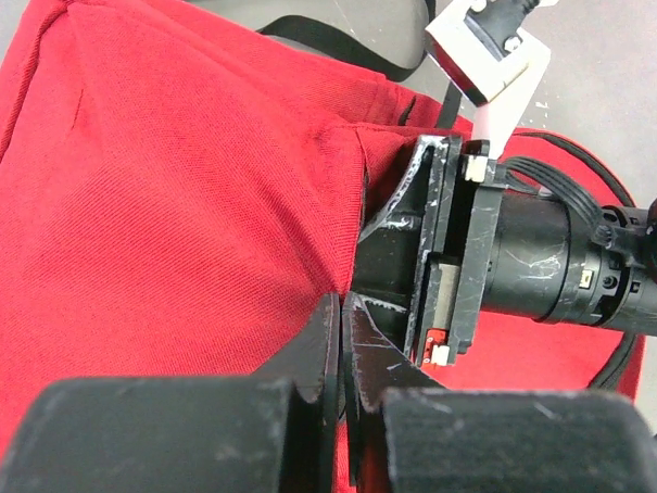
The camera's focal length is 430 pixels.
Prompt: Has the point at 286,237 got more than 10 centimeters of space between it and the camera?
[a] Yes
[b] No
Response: a

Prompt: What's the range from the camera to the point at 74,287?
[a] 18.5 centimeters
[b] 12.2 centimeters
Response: a

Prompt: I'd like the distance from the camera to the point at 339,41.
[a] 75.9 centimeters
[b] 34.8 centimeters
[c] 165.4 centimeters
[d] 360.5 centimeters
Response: b

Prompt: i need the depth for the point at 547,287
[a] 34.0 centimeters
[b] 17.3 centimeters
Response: b

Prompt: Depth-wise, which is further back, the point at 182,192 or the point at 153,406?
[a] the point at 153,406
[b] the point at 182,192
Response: b

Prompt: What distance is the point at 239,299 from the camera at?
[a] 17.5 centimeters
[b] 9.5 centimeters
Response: a

